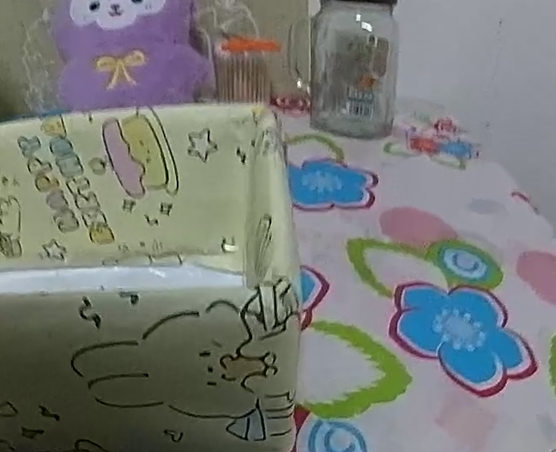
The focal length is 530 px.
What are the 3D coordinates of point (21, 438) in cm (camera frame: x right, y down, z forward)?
(-7.8, 6.2, 13.7)

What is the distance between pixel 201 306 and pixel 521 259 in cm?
27.4

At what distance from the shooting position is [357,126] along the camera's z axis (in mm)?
474

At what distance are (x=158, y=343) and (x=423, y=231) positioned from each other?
0.257m

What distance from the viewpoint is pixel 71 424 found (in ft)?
0.436

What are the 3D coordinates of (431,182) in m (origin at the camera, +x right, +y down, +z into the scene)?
(0.121, -0.039, 0.410)

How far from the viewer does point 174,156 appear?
0.249m

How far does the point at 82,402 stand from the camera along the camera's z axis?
12.8 centimetres

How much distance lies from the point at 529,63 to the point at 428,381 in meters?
0.518

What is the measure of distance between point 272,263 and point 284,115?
0.421m

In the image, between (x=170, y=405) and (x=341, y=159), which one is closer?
(x=170, y=405)

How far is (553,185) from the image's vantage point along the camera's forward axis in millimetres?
667

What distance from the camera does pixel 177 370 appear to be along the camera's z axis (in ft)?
0.404

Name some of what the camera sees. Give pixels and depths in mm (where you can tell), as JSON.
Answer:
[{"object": "glass jar", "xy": [353, 67]}, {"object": "flowered tablecloth", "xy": [468, 265], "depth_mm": 313}]

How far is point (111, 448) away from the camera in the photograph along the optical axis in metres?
0.140

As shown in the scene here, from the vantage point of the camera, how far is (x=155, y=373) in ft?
0.406

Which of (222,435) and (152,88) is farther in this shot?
(152,88)

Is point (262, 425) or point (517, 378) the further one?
point (517, 378)
